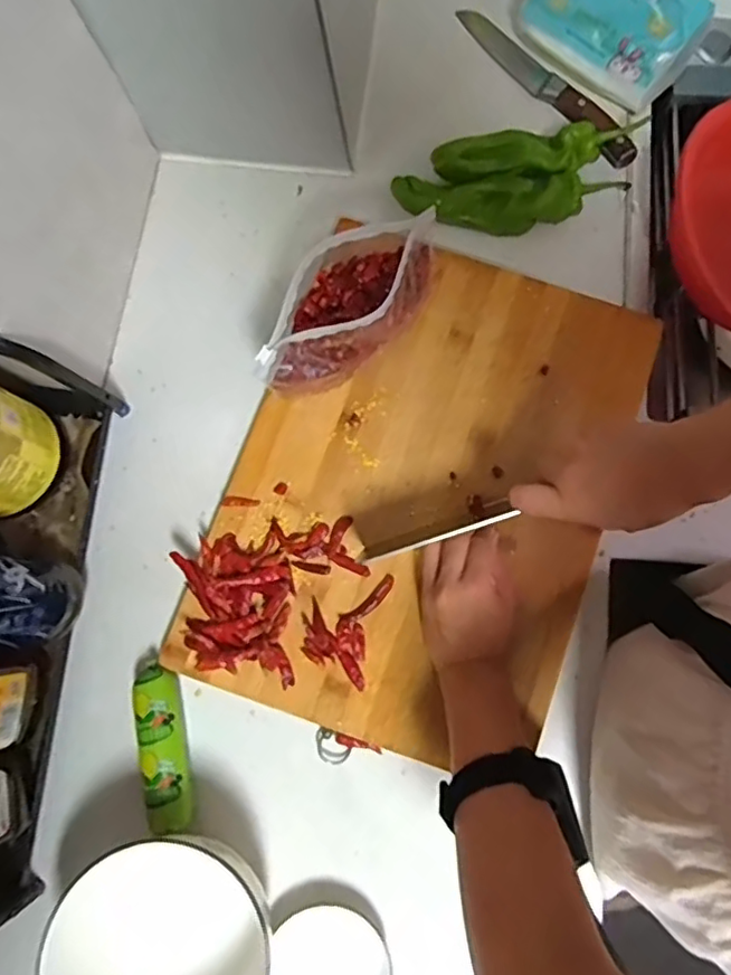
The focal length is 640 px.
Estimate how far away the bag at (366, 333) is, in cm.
51.6
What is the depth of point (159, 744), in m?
0.488
